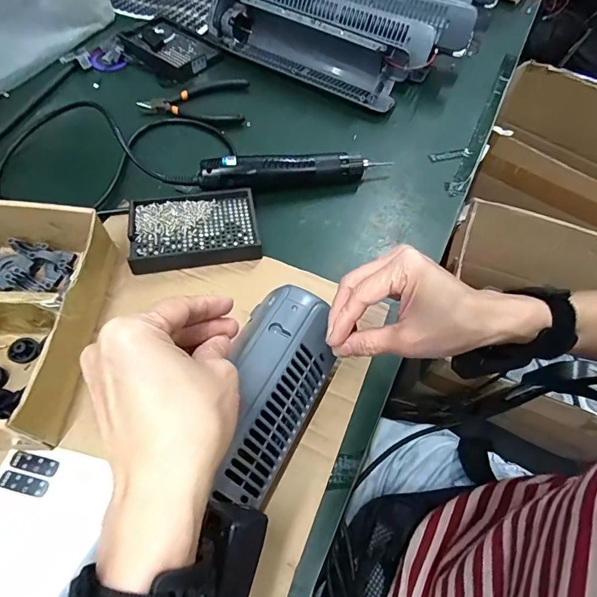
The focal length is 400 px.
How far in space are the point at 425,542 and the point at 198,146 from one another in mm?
517

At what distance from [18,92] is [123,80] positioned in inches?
5.69

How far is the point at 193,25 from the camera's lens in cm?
66.1

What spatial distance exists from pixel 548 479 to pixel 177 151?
21.12 inches

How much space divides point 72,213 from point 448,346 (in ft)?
1.13

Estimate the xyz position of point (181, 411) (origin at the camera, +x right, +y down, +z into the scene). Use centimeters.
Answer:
(-5.2, 5.0, 18.1)

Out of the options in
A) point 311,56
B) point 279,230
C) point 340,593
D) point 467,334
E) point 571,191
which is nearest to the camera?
point 467,334

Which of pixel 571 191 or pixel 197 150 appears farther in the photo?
pixel 571 191

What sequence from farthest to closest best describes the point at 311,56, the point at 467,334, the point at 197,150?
1. the point at 311,56
2. the point at 197,150
3. the point at 467,334

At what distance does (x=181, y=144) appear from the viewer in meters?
0.53

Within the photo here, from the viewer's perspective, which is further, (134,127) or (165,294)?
(134,127)

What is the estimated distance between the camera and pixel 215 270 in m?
0.43

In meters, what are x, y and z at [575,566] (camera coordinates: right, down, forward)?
(0.132, 0.128, 0.194)

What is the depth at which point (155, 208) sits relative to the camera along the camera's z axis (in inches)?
17.58

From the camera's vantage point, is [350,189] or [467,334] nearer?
[467,334]

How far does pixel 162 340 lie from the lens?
7.85 inches

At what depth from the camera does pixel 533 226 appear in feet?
2.51

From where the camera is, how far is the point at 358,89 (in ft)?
1.94

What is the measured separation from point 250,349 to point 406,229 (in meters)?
0.26

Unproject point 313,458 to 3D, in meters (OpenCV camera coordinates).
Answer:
(0.012, 0.132, 0.338)

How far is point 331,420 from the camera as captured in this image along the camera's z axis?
1.162 feet

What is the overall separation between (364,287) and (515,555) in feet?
0.66

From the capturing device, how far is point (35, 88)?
575mm
